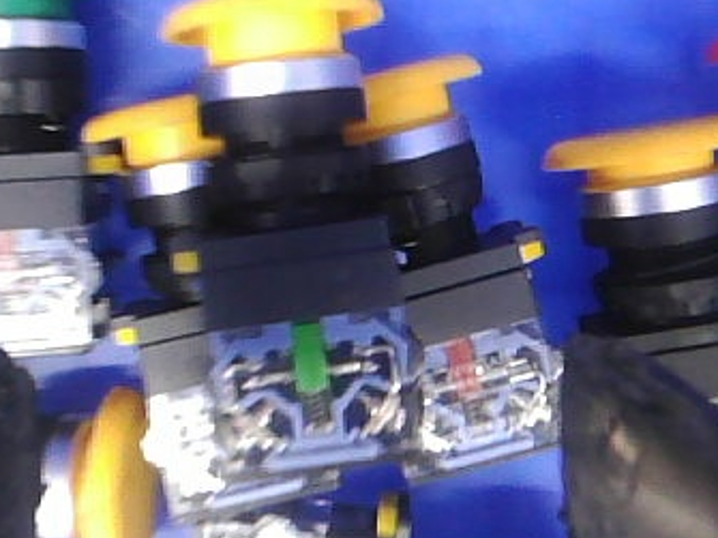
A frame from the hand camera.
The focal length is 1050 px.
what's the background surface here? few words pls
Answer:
A plain blue surface
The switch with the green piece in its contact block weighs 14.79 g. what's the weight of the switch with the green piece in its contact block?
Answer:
It weighs 14.79 g.
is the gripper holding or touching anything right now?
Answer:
It doesn't appear to be holding anything, though the dark finger at the right is very close to the parts.
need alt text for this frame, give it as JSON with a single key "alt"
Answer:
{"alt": "Several push-button switches with yellow-orange caps and clear-sided contact blocks lying on a blue surface"}
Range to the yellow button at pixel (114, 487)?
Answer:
19.3 cm.
